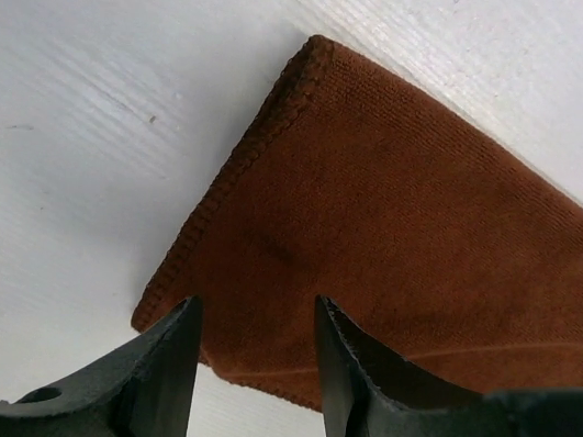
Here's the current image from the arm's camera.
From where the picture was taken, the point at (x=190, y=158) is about 15.0 centimetres away.
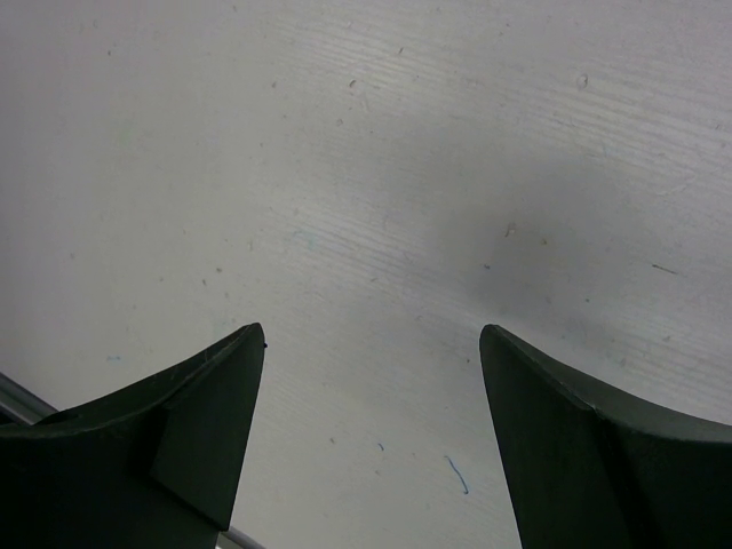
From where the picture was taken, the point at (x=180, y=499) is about 8.6 centimetres away.
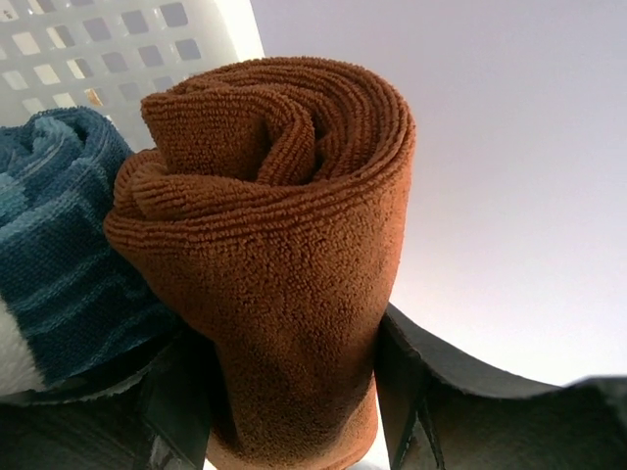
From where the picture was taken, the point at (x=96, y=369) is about 8.1 centimetres away.
